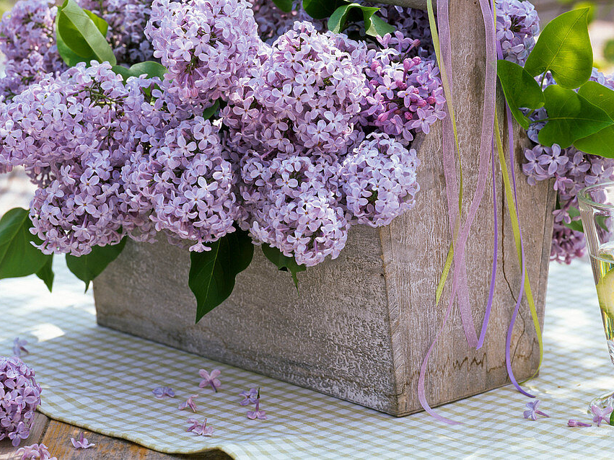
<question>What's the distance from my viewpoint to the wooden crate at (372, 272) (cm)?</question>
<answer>90.6 centimeters</answer>
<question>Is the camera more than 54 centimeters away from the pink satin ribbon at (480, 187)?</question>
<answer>yes</answer>
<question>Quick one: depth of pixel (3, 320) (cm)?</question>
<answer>108.2 centimeters</answer>
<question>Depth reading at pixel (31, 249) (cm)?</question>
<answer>99.4 centimeters</answer>
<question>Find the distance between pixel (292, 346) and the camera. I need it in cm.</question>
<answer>96.7 centimeters</answer>
